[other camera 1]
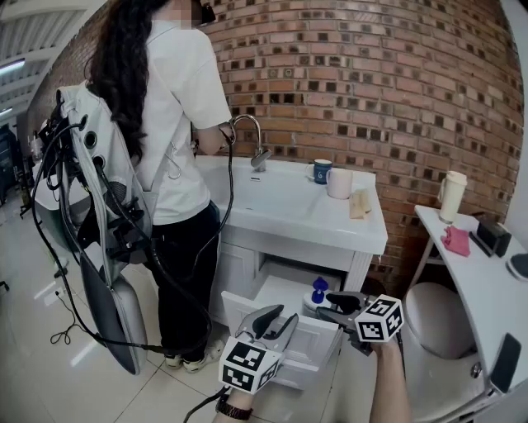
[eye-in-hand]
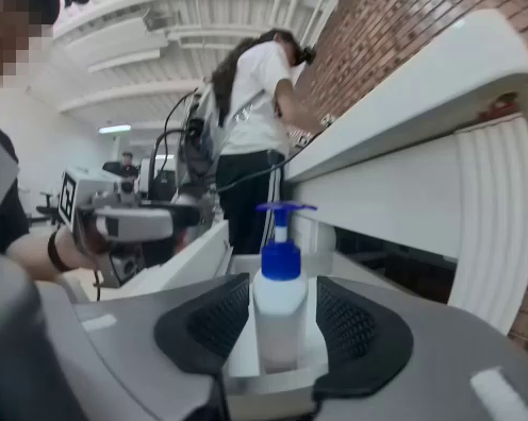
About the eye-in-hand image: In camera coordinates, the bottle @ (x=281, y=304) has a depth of 0.09 meters.
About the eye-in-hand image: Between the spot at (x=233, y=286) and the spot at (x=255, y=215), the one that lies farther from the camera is the spot at (x=255, y=215).
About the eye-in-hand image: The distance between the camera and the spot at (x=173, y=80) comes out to 2.18 meters.
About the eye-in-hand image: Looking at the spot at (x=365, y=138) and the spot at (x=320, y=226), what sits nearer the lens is the spot at (x=365, y=138).
